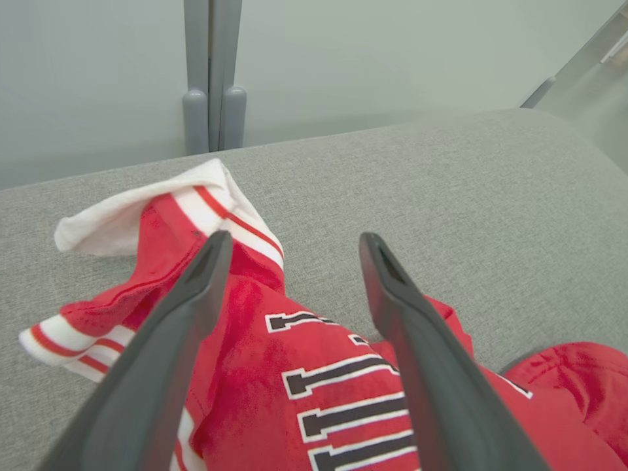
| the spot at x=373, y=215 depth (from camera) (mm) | 293 |
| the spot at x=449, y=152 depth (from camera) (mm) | 392 |
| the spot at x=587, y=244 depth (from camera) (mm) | 374 |
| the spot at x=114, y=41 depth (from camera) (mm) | 371 |
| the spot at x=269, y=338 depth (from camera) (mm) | 156 |
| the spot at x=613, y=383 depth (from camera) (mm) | 235 |
